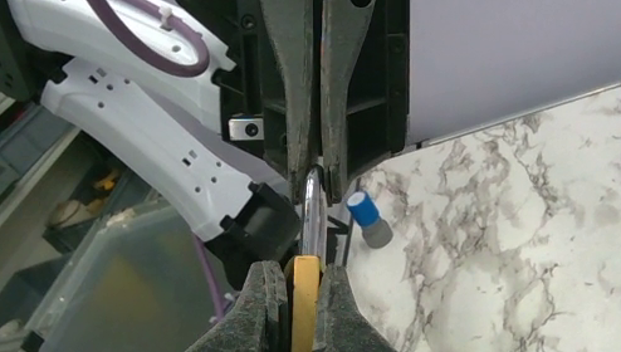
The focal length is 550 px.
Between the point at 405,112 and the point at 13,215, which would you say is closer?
the point at 405,112

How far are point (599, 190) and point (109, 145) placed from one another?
0.458 m

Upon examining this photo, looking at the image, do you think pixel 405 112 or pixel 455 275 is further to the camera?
pixel 455 275

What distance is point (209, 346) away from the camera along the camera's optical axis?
0.088 m

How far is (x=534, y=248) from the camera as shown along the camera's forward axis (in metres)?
0.502

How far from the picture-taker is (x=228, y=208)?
506mm

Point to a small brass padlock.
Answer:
(304, 314)

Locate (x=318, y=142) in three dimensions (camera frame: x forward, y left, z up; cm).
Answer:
(17.4, -0.3, 1.0)

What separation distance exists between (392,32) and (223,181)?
1.034ft

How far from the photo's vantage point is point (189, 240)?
84.3 cm

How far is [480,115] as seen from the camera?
743mm

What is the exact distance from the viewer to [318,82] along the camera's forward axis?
183 millimetres

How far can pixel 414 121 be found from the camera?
2.525ft

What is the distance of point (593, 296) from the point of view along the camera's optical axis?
434 millimetres

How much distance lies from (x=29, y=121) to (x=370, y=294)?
2.262 meters

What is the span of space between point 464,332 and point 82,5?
39.8 centimetres

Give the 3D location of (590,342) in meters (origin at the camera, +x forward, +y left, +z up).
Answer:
(0.406, -0.216, -0.128)

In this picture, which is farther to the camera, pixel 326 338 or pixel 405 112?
pixel 405 112
